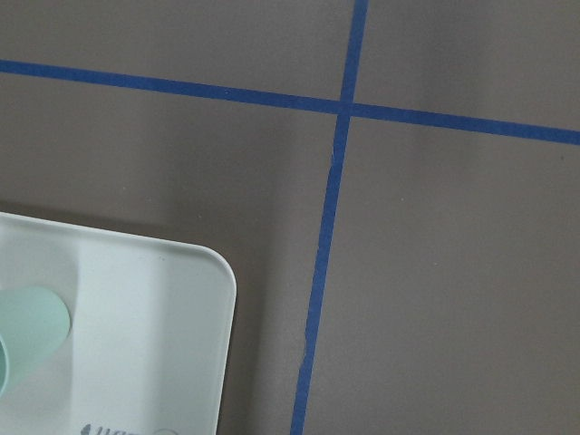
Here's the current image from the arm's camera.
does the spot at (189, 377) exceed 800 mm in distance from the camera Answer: No.
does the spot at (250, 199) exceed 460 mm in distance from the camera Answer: No.
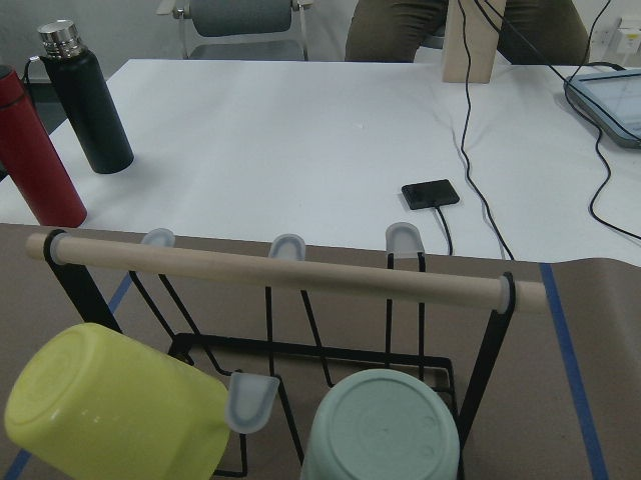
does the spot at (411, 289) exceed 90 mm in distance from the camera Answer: Yes.
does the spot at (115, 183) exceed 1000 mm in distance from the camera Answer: No.
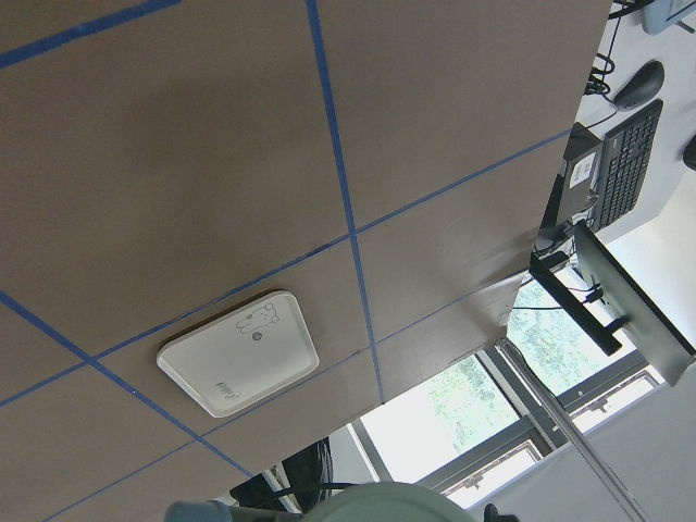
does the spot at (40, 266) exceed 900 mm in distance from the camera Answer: No.
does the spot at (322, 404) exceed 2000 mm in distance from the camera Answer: No.
